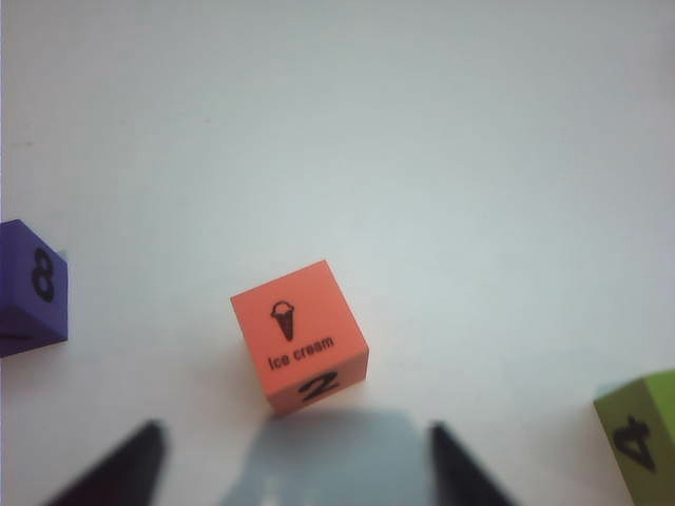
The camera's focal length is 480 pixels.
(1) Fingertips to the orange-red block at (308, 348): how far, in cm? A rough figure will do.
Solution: That's about 12 cm.
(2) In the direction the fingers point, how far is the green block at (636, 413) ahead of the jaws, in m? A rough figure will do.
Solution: 0.09 m.
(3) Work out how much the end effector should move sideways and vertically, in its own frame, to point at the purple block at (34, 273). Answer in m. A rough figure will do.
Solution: The gripper should go 0.16 m left and 0.06 m down.
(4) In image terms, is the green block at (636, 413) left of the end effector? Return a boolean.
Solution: false
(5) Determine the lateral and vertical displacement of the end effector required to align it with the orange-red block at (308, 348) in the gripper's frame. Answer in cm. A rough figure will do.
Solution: Go 1 cm left and 7 cm down.
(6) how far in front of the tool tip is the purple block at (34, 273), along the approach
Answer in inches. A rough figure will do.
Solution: About 6 in along the axis.
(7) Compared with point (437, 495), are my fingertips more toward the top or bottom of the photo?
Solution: The fingertips are closer to the top edge than point (437, 495).
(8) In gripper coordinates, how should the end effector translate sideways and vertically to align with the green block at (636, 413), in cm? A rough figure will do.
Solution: In the end effector's frame, pointing the fingers straight at the green block at (636, 413) calls for a shift of 14 cm right and 10 cm down.
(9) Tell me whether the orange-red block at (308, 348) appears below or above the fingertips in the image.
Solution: In the image, the orange-red block at (308, 348) is above the fingertips.
